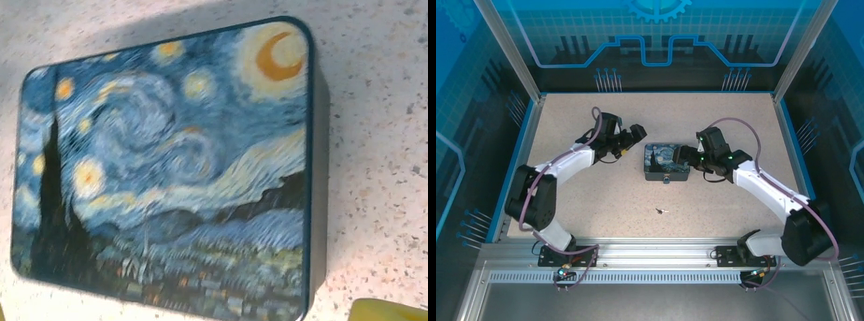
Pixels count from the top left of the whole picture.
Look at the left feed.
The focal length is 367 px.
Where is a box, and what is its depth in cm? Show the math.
Location: (168, 163)
Edges: (165, 308), (177, 38)
Size in pixels = sqrt((177 - 165)**2 + (308 - 38)**2) = 270 px
Real size ~ 12.6 cm
Distance from the camera = focal length * real size / size in pixels = 367 * 12.6 / 270 = 17.1 cm
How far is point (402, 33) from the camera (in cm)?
19.3
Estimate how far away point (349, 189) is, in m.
0.201
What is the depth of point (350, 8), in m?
0.207
